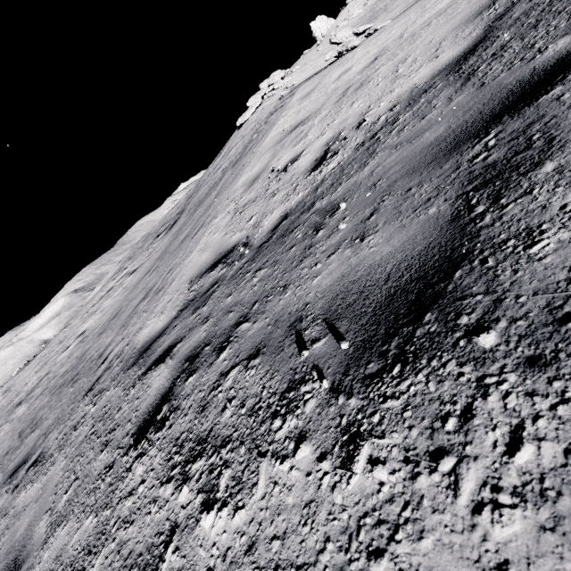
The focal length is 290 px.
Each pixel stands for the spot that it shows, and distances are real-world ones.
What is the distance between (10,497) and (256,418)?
6.04m

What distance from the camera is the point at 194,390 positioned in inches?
80.8

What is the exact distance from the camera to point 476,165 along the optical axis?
156 centimetres

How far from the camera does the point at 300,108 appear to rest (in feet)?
26.1

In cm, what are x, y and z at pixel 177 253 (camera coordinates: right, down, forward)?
(-306, -90, 807)

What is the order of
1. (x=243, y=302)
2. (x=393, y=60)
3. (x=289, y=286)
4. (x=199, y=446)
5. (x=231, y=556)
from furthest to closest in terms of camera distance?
1. (x=393, y=60)
2. (x=243, y=302)
3. (x=289, y=286)
4. (x=199, y=446)
5. (x=231, y=556)

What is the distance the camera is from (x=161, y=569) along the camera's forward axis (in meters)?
1.23

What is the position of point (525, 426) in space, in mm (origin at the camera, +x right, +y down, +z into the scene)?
(548, 320, 651)

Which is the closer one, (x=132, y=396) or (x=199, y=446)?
(x=199, y=446)

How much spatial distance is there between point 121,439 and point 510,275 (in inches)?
122

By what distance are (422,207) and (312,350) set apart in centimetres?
103

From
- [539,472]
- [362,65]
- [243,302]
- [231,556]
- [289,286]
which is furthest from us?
[362,65]

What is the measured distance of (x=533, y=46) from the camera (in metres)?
2.20

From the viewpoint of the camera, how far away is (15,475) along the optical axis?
5309 mm

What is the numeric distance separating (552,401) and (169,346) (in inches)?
135

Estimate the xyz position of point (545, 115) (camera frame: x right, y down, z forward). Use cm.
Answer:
(131, -86, 144)

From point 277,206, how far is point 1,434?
1720cm

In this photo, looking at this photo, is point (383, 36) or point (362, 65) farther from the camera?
point (383, 36)

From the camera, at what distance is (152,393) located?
8.90ft

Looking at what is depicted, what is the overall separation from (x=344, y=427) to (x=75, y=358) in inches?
582

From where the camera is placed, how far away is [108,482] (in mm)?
2211

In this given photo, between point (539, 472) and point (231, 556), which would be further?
point (231, 556)

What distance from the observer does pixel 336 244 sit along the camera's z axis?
2107 millimetres
